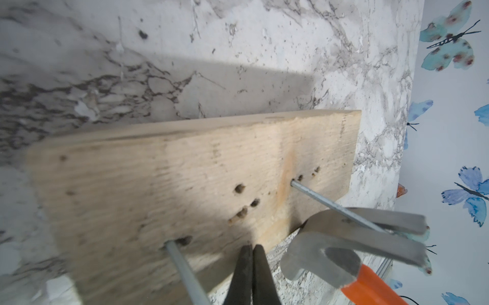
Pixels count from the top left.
Need the left-right offset of the wooden board @ (135,186) wrt the fingertips. Tell me briefly.
Close to 35 mm to the left.
Vertically, in the tool's frame, how far is it from the tool tip's line to the wooden board @ (135,186)? Tell me briefly.
Jog 56 mm up.
